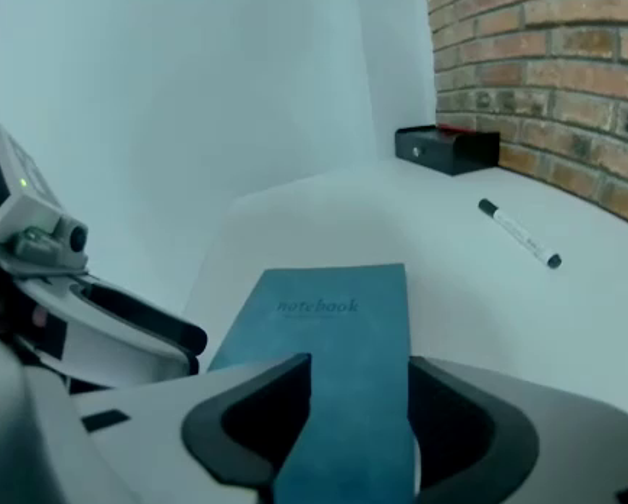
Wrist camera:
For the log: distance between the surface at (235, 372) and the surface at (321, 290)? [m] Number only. 0.122
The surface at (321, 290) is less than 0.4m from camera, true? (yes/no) Yes.
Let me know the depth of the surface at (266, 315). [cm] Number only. 19.1
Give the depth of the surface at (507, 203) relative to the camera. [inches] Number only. 9.5
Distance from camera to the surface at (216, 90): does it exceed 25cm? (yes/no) Yes.
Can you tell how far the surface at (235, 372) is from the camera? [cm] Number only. 8.3
